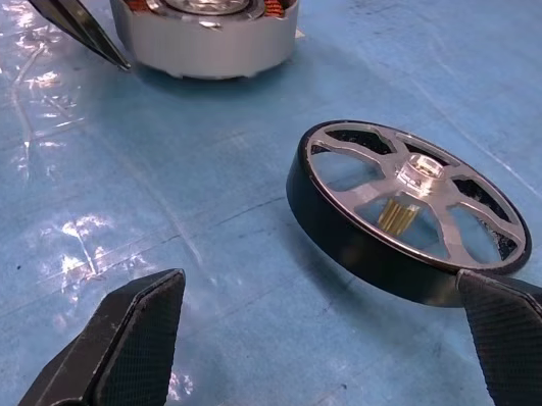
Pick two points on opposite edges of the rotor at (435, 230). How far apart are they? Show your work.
Actual size ≈ 8.0 cm
Opposite edges: (295, 160), (516, 271)
Size in pixels = √((516 − 295)² + (271 − 160)²) = 247 px
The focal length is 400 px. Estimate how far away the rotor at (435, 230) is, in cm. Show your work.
Depth = focal length × actual size / size in pixels = 400 × 8.0 / 247 = 13.0 cm
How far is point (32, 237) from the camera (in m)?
0.148
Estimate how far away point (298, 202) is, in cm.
12.9
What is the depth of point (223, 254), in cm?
14.9
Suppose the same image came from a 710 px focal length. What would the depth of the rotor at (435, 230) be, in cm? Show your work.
Depth = focal length × actual size / size in pixels = 710 × 8.0 / 247 = 23.0 cm
